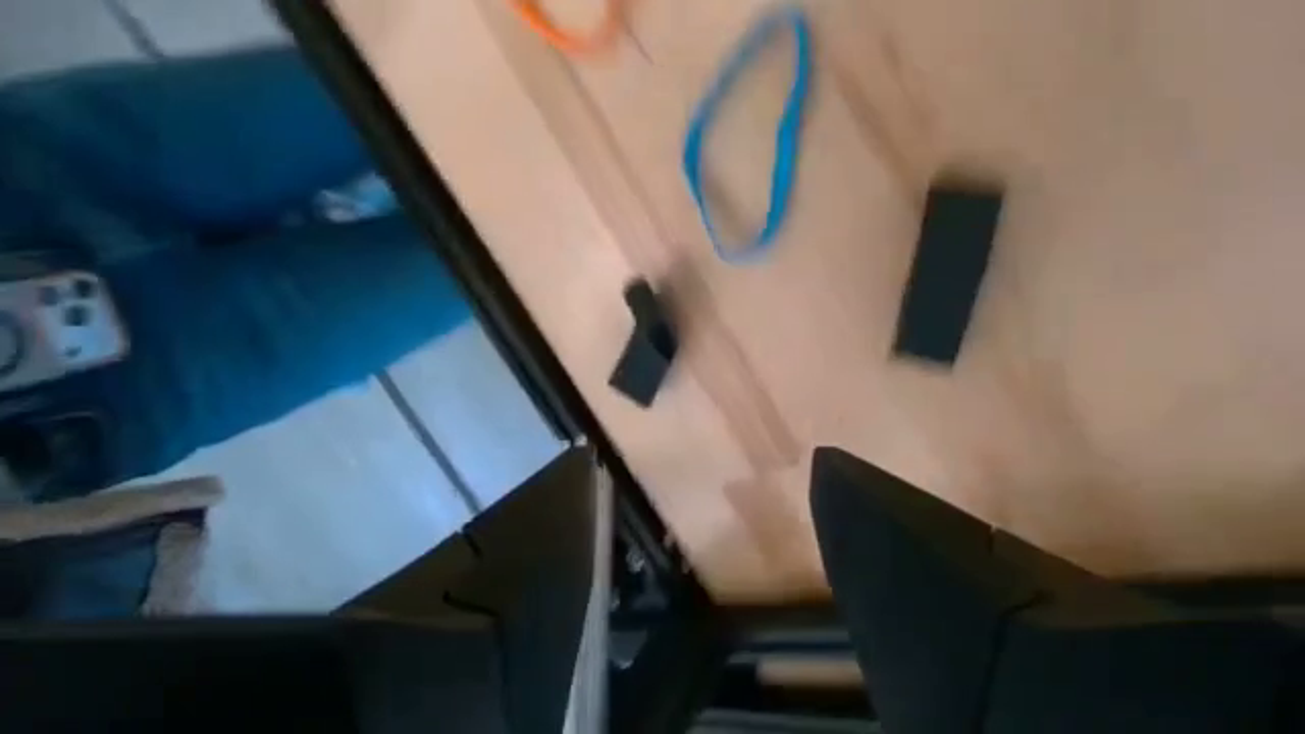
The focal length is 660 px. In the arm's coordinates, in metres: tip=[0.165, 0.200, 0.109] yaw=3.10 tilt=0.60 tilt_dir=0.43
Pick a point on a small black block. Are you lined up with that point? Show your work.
Small black block: pixel (945, 274)
Where the gripper would land if lowered straight down: (902, 222)
Error right in the picture ≈ 0.015 m
Error up in the picture ≈ -0.011 m
Picture right, in the arm's axes = (cos(yaw), sin(yaw)) = (cos(3.10), sin(3.10)) = (-0.999, 0.042)
Picture up, in the arm's axes = (-sin(yaw), cos(yaw)) = (-0.042, -0.999)
Move = error right * picture right + error up * picture up = 0.015 * (-0.999, 0.042) + (-0.011) * (-0.042, -0.999) = (-0.015, 0.012) m
Target = tip + move = (0.165, 0.200) + (-0.015, 0.012) = (0.150, 0.212) m
Distance to move = sqrt((-0.015)^2 + 0.012^2) = 0.019 m
Lined up (within 0.02 m)? 0.019 < 0.02, so yes
